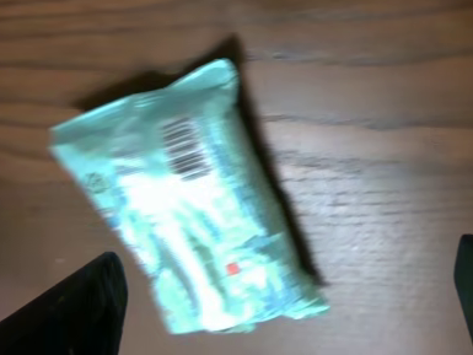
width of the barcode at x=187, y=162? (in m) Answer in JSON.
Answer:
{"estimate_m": 0.012}
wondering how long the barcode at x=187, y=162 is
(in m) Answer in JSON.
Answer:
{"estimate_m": 0.023}
